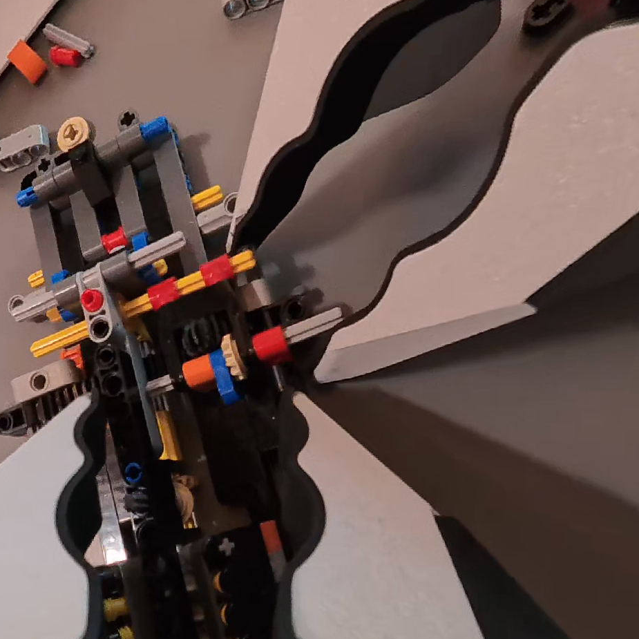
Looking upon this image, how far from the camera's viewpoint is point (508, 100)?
182 millimetres

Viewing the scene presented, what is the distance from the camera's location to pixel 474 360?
0.527 ft

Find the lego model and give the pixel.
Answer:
(117,251)

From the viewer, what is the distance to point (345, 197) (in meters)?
0.18

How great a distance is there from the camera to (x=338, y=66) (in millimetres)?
127

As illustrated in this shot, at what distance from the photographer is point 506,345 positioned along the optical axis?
16.1 centimetres

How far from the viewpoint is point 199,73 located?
205 mm

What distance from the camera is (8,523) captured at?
2.99 inches
